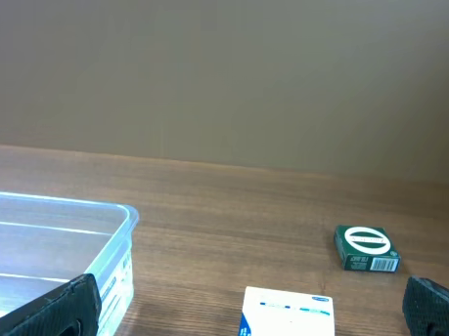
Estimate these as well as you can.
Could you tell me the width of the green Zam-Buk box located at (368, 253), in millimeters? About 70 mm
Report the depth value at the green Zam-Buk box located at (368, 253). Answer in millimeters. About 375 mm
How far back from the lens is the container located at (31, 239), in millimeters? About 287 mm
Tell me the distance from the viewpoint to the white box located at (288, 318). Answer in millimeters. About 262 mm
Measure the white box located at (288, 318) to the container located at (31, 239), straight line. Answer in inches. About 9.5 in
